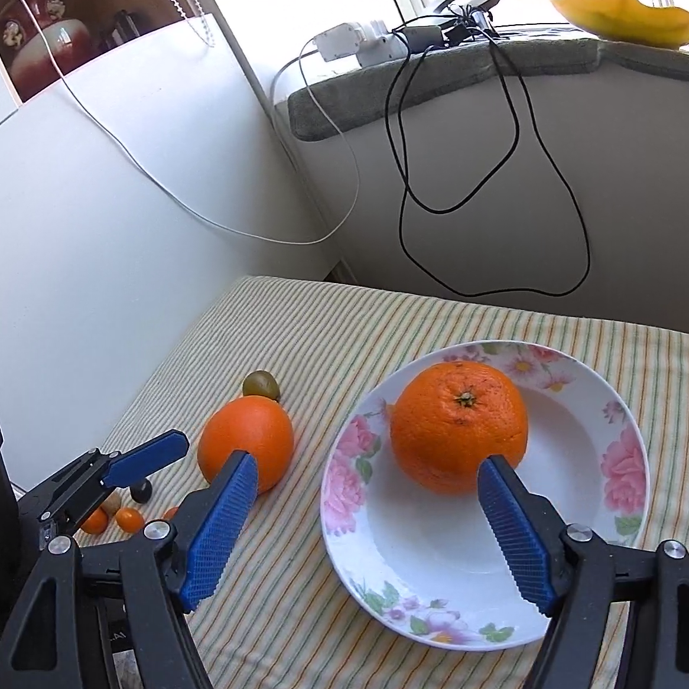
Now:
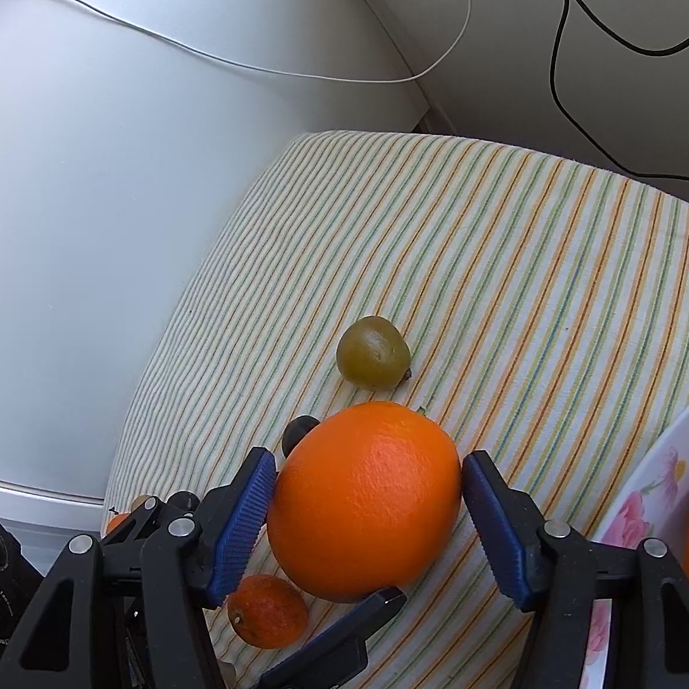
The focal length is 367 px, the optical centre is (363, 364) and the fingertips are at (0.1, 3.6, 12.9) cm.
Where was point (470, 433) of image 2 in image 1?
[305, 423]
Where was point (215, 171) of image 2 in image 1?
[187, 294]
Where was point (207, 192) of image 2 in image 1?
[179, 307]
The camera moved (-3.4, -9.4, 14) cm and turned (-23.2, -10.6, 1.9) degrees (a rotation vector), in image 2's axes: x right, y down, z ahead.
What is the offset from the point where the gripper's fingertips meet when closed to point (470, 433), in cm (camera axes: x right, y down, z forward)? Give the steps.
In image 1: (305, 423)
Lens distortion: small
Without the rotation = (305, 423) rotated by (23.2, 10.6, -1.9) degrees = (373, 273)
Disparity in y = 273 - 433 = -160 px
Pixels from centre = 273 - 364 = -91 px
Depth = (focal length × move down - pixels from centre × move ahead) / disparity = (367 × (-9.4) - (-91) × 14) / (-160) = (-3449.8 - (-1274)) / (-160) = -2175.8 / (-160) = 13.6 cm
Right of the camera ≈ 4.1 cm
Down from the camera ≈ 2.7 cm
From the fingertips = (right, down, depth) - fingertips = (4.1, 2.7, 13.6) - (0.1, 3.6, 12.9) = (4.0, -0.9, 0.7) cm
If I closed now, would that point be between the fingertips? maybe
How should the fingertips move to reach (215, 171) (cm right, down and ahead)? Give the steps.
In image 1: (187, 294)
Lens distortion: too large to triangulate
Depth ≈ 25.9 cm
Right of the camera ≈ -12.4 cm
Down from the camera ≈ -16.2 cm
From the fingertips = (right, down, depth) - fingertips = (-12.4, -16.2, 25.9) - (0.1, 3.6, 12.9) = (-12.5, -19.8, 13.0) cm
If I closed now, would that point be between the fingertips? no
